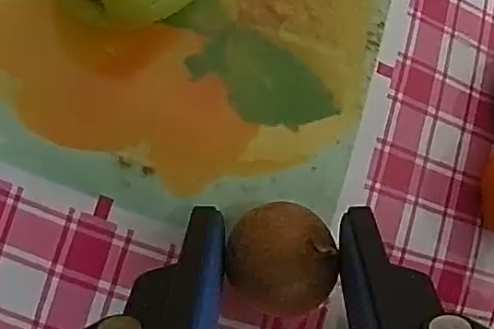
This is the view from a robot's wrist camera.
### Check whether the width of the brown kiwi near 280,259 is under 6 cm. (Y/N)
Y

